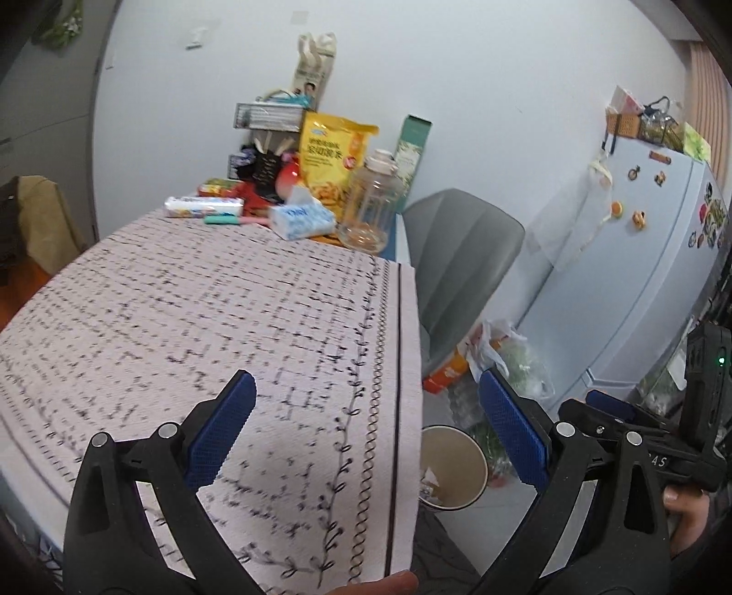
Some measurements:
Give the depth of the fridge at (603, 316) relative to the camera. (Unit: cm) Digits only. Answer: 71.9
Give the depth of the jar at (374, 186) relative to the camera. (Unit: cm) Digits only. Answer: 56.1
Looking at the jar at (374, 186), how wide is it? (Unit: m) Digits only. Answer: 0.111
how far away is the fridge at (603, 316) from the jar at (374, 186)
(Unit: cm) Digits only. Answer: 88.2
